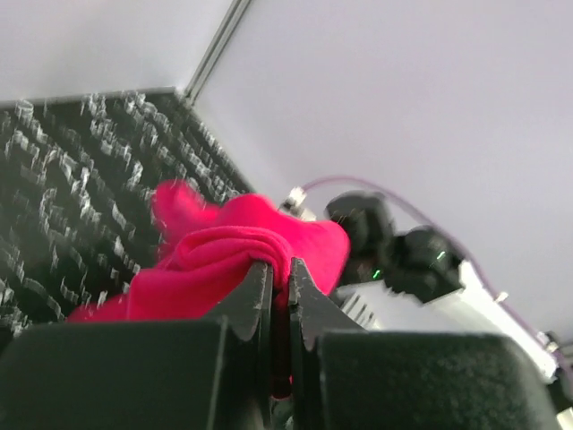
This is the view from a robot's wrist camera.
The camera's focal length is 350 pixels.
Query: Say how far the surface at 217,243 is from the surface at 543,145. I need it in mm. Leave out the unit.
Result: 704
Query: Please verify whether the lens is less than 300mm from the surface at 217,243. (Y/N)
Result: Y
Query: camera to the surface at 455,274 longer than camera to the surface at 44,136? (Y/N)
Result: N
